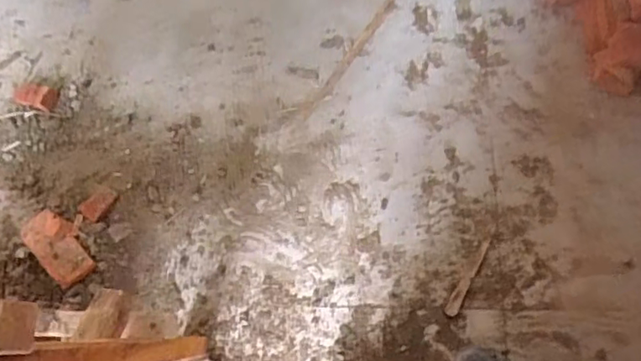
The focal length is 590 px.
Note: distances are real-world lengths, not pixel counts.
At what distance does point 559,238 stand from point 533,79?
1.179 feet

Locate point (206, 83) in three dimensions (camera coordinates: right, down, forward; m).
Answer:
(-0.261, -0.223, 1.349)

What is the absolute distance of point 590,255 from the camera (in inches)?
48.17

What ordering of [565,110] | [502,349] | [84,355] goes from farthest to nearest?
[565,110] > [502,349] > [84,355]

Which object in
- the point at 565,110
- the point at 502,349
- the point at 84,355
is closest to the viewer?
the point at 84,355

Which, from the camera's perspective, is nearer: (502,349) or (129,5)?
(502,349)

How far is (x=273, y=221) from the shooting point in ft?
4.05

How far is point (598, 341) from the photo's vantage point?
116.5cm

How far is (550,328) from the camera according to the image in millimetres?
1176

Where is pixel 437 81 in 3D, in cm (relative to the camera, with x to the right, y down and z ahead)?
(26.3, -22.4, 132.0)

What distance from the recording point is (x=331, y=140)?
129.4 centimetres

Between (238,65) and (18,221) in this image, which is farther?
(238,65)

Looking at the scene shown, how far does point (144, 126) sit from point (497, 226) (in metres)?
0.79

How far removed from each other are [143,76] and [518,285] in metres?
0.93

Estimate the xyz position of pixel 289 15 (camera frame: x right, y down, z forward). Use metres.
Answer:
(-0.072, -0.385, 1.372)

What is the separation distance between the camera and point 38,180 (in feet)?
4.09

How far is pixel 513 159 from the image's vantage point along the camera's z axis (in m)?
1.28

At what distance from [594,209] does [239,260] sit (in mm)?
755

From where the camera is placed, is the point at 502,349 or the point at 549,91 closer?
the point at 502,349

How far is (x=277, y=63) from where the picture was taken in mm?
1325

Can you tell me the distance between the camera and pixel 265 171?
127.0 cm

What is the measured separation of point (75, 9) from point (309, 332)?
89.0 centimetres

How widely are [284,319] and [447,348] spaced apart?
328 mm
